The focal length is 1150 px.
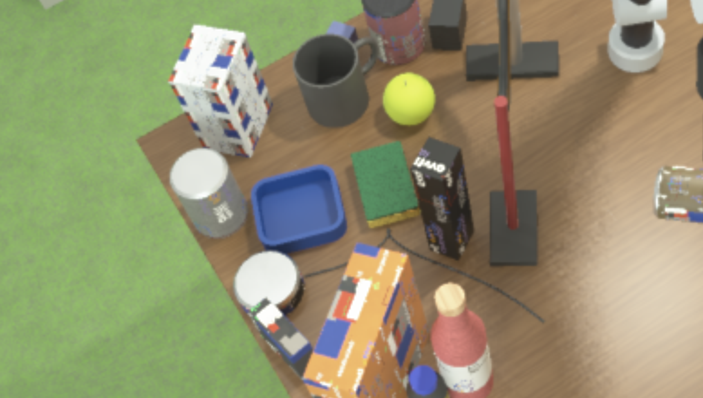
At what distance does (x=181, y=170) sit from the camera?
4.757 ft

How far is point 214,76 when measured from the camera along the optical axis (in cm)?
145.8

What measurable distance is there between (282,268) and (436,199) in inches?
9.14

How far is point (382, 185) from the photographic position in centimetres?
149.0

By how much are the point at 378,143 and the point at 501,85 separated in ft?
1.040

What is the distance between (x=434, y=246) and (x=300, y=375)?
0.232 meters

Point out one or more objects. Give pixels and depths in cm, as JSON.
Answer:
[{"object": "box", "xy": [443, 198], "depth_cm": 131.4}, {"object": "can", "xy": [394, 18], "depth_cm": 152.8}, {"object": "tray", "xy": [299, 210], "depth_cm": 151.8}]

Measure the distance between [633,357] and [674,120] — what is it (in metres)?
0.341

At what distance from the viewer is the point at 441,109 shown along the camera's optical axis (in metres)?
1.565

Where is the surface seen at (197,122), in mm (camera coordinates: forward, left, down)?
(1537, 201, -100)

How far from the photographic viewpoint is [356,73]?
4.980 feet

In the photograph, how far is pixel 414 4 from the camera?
1535 mm

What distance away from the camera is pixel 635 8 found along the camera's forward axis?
144.6 centimetres

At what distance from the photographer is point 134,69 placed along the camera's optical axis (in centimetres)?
265.9

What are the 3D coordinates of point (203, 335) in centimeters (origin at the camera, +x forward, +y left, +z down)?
(228.1, 29.2, 26.9)
